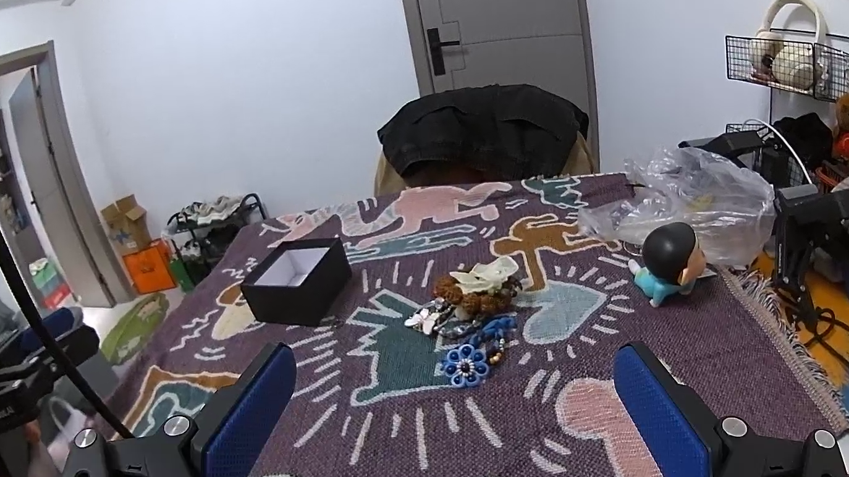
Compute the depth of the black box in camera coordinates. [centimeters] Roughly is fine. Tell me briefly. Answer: From where the picture was taken, the black box is about 41cm away.
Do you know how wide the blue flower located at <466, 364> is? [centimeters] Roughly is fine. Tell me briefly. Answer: The span of the blue flower located at <466, 364> from edge to edge is 4cm.
